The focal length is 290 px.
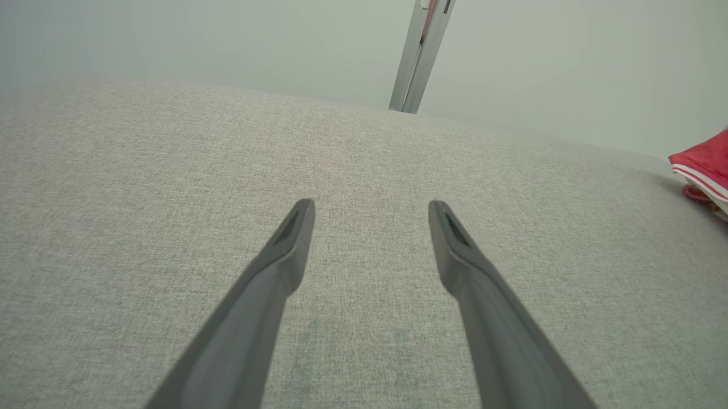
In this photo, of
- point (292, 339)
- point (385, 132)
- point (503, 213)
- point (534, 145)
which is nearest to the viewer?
point (292, 339)

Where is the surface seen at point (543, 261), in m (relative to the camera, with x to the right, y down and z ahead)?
(0.137, 0.044, 0.216)

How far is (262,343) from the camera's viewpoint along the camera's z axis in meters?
0.07

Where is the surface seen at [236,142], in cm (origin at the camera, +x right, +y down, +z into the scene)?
(-11.5, -5.7, 25.3)

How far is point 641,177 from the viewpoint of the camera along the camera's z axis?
38.4 centimetres

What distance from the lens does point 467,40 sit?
59.5 centimetres

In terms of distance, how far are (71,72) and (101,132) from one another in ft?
1.95

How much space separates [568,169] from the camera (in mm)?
342

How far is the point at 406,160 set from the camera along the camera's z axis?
0.28 meters

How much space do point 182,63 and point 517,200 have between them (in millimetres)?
700

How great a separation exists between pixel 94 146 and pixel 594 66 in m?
0.93

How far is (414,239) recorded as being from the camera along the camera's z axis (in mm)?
207

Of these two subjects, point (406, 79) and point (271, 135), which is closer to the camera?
point (271, 135)

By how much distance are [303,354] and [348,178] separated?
0.460 ft

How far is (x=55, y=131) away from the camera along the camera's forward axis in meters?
0.23

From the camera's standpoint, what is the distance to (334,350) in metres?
0.15

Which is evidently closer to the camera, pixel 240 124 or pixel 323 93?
pixel 240 124

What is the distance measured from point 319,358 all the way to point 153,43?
721 millimetres

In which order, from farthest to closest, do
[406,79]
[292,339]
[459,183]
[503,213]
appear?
[406,79] > [459,183] > [503,213] > [292,339]

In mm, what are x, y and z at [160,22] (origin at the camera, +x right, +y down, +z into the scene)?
(-409, -368, 534)

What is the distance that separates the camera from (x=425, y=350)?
0.15 m

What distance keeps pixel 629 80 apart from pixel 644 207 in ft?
1.93

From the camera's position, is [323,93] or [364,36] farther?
[323,93]
